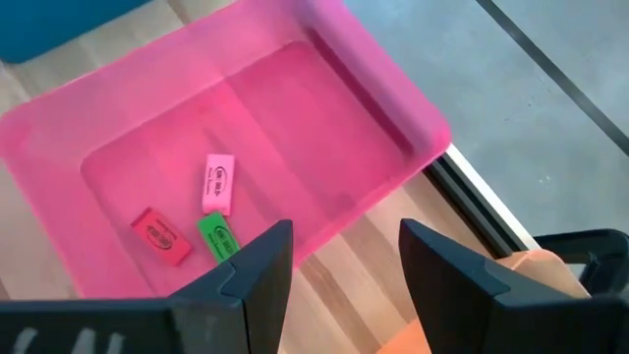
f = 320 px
Is the width of the red eraser near (153,229) over 49 mm? Write 1 for yes and 0 for no.
0
Please say whether the red eraser near (153,229) appears left or right of the pink bin near (271,87) in the photo.
left
Does the pink eraser near (219,167) have to move left or right to be centred horizontally in the picture?
right
In the image, should the red eraser near (153,229) move up or down to reach the pink eraser near (219,167)?
up
Considering only width, is the pink eraser near (219,167) too wide to pass between fingers opened to 10 mm? Write 1 for yes and 0 for no.
1
To head to the green eraser near (214,230), should the pink bin near (271,87) move down or up in the image?
down
